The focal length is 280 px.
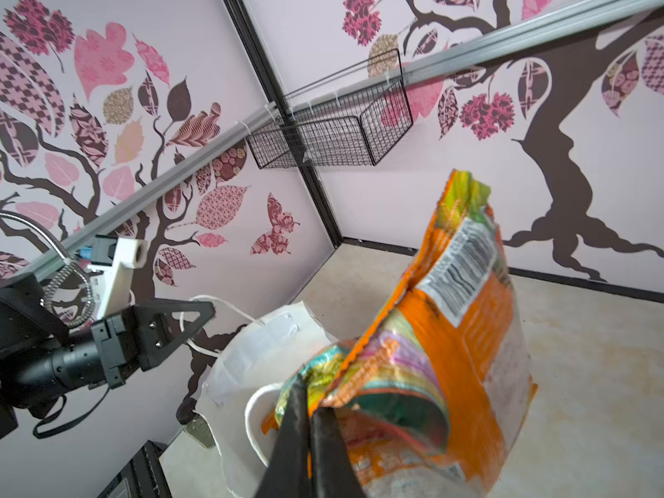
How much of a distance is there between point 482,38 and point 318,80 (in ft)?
1.14

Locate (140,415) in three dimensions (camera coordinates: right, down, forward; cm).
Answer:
(-44.6, 36.2, 62.8)

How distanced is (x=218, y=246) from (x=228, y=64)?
1.386 feet

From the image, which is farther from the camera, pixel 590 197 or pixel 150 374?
pixel 150 374

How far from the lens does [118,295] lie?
0.30 metres

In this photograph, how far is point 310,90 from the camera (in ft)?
2.21

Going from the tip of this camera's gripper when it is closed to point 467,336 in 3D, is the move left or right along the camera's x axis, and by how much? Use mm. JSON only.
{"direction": "right", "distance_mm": 56}

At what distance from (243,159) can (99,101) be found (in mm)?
311

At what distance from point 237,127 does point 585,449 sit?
2.639 ft

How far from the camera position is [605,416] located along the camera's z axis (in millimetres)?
414

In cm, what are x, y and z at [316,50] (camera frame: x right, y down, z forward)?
(-3.7, -41.5, 60.4)

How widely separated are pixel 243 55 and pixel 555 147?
686 mm

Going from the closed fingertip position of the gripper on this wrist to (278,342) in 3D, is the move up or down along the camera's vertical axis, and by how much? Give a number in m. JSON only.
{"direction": "down", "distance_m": 0.086}

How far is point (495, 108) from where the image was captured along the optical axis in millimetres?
498

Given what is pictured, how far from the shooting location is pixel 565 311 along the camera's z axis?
1.736 feet

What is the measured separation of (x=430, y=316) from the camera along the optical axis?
0.10 metres

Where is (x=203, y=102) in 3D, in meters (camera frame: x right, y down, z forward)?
(-0.304, -0.323, 0.618)

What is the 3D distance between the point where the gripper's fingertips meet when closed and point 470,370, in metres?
0.06

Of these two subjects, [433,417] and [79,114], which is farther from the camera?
[79,114]

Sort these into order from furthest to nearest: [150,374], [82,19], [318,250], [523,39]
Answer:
[318,250] > [150,374] > [82,19] > [523,39]

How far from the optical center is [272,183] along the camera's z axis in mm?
785

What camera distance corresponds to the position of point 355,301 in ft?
2.39

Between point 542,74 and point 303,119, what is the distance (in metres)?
0.49

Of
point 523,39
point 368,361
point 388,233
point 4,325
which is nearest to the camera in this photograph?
point 368,361

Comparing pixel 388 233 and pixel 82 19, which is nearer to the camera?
pixel 82 19

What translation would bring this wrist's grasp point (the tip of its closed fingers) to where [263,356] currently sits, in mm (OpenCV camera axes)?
(-96, 104, 324)

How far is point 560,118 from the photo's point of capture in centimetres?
46.0
